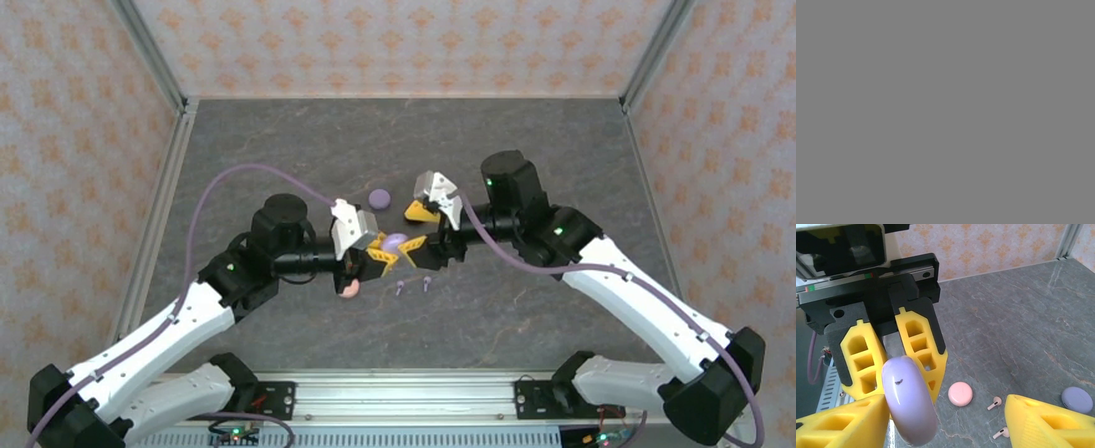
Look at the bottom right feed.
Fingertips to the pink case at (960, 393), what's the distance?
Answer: The gap is 28.5 centimeters.
